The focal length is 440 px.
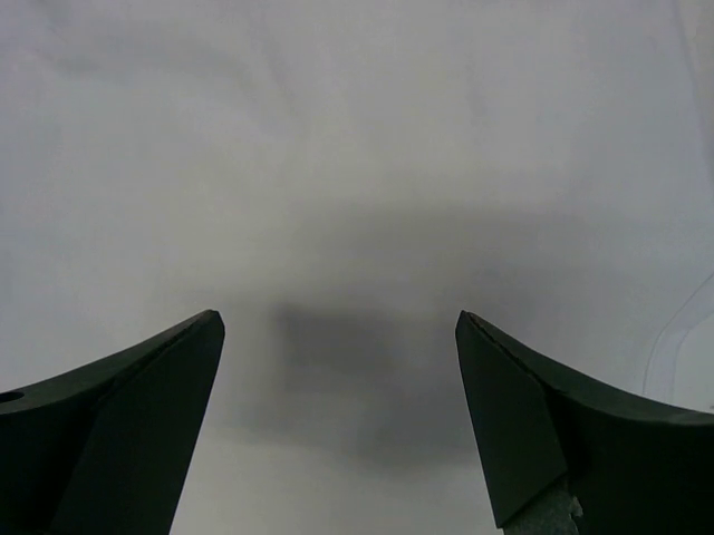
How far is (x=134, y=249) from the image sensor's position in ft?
0.64

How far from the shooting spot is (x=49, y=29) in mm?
178

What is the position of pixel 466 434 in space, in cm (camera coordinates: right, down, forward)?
(5.1, 7.5, 20.3)

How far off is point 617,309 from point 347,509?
0.16 metres

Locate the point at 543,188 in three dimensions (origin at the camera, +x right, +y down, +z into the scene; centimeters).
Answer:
(7.7, -3.5, 18.1)

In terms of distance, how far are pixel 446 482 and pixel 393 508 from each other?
0.098ft

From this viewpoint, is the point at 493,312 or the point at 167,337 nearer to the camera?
the point at 167,337

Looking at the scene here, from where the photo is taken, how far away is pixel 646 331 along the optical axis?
0.622 feet

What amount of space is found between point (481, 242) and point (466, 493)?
12.1 centimetres

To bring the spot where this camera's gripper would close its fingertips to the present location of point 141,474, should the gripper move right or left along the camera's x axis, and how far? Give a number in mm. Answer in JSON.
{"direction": "left", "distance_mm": 41}

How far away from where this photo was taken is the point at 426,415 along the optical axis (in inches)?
7.97

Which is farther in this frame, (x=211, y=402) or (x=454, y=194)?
(x=211, y=402)

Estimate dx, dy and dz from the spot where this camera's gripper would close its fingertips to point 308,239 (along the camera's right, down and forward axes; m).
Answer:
(-0.015, -0.032, 0.040)

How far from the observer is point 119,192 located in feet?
0.62

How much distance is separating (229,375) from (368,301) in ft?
0.24

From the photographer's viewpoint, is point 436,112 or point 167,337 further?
point 436,112

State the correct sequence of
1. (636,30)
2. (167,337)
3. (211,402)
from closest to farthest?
1. (167,337)
2. (636,30)
3. (211,402)

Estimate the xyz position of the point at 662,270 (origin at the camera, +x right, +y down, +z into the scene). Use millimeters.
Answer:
(130, -2, 184)

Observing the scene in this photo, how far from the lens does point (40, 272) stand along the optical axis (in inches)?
7.81

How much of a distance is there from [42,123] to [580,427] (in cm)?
22.5

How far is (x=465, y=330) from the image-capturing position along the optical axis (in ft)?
0.47

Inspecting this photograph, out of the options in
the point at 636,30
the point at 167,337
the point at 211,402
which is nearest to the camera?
the point at 167,337

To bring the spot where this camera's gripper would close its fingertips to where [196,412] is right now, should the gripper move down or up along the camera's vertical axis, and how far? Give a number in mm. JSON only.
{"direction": "down", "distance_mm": 24}

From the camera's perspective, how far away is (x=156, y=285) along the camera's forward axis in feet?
0.65

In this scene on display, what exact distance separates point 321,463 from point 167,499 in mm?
111

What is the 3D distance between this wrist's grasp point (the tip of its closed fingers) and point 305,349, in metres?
0.06

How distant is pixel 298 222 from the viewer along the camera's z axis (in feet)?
0.62
